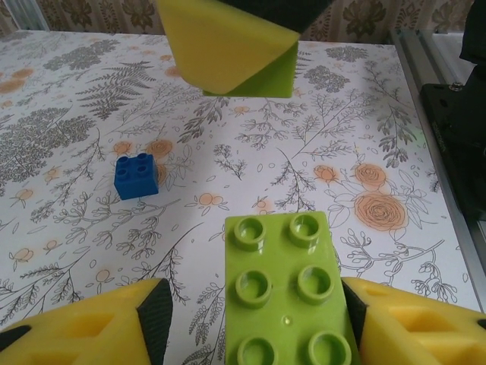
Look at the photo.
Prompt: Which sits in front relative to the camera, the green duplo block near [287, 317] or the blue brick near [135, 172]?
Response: The green duplo block is closer.

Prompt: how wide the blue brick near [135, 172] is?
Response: I'd say 3.3 centimeters.

